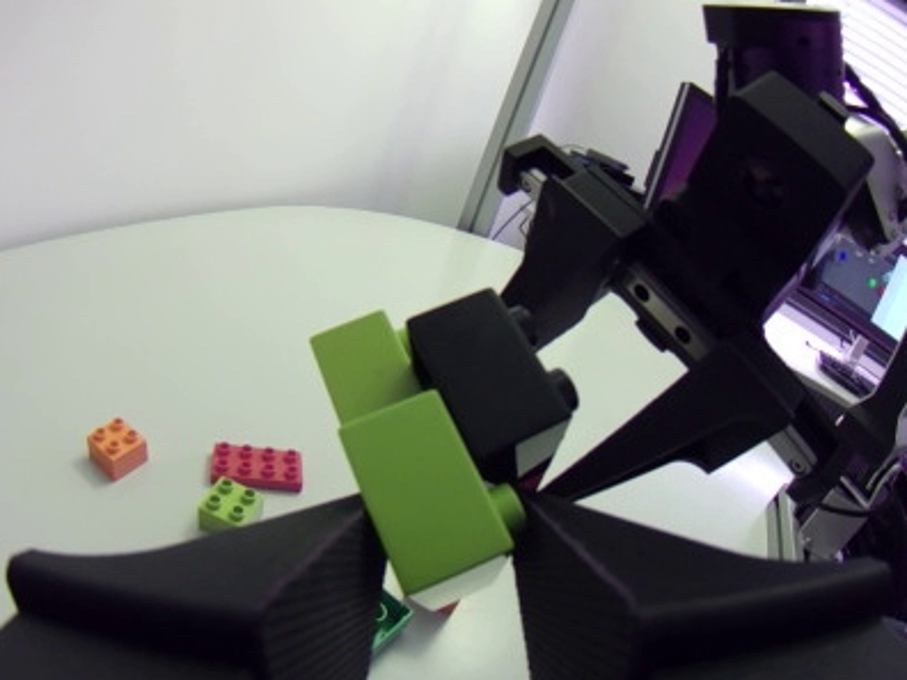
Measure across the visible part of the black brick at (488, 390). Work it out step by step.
Actual span ≈ 2.0 cm
Opposite edges: (451, 415), (538, 359)
Span in pixels = √((538 - 451)² + (415 - 359)²) = 103 px
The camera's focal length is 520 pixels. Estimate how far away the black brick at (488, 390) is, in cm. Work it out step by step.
Depth = focal length · actual span / span in pixels = 520 · 2.0 / 103 = 10.1 cm
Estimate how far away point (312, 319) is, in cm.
55.0
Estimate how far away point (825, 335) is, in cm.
156.5
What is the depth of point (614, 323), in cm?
86.8
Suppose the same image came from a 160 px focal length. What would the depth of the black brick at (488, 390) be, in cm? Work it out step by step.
Depth = focal length · actual span / span in pixels = 160 · 2.0 / 103 = 3.1 cm
